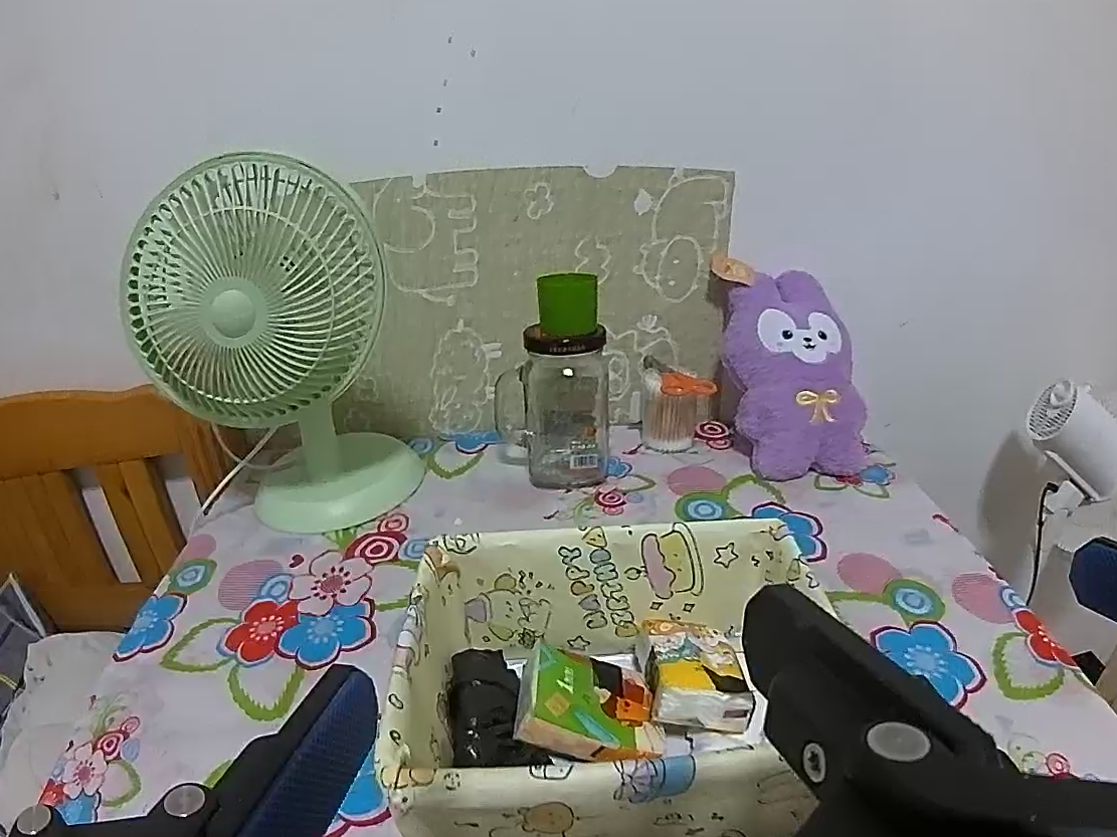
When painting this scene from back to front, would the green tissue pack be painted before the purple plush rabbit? no
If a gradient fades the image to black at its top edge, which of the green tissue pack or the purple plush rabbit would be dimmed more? the purple plush rabbit
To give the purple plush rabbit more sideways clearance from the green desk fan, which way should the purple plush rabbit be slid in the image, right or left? right
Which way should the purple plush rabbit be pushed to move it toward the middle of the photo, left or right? left
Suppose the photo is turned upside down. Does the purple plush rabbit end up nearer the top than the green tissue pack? no
